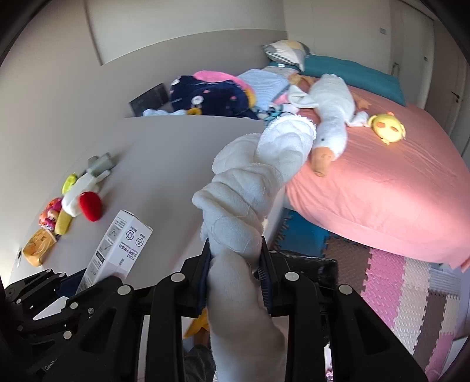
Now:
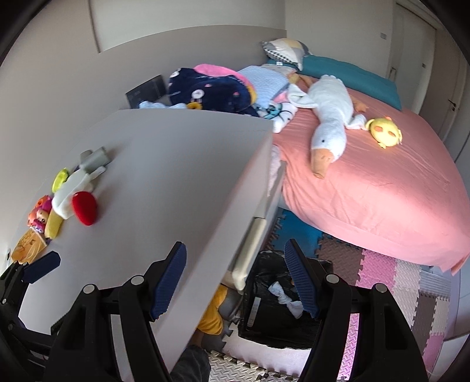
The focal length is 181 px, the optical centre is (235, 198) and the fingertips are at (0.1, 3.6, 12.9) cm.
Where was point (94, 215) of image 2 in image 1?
[99, 213]
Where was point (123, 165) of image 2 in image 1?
[126, 169]
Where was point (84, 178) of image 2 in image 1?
[91, 181]
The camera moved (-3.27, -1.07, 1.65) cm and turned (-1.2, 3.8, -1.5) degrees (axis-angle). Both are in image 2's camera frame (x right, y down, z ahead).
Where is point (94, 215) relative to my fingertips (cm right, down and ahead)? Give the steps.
Match in image 1: (99, 213)
Lens distortion: too large to triangulate
Estimated depth: about 18.5 cm
Right of the camera: about -18.7 cm
Down from the camera: about 2.3 cm
From the fingertips = (right, down, depth) - fingertips = (-18.7, 2.3, 18.5) - (0.1, 3.6, 12.9) = (-18.8, -1.3, 5.6) cm
Is that point where the fingertips would close? no
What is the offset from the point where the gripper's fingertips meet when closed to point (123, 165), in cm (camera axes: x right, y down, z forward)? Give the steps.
Match in image 1: (126, 169)
Lens distortion: too large to triangulate
Estimated depth: about 25.2 cm
Right of the camera: about -18.4 cm
Down from the camera: about -5.3 cm
From the fingertips = (right, down, depth) - fingertips = (-18.4, -5.3, 25.2) - (0.1, 3.6, 12.9) = (-18.5, -8.9, 12.3) cm
Is that point where the fingertips would close? no
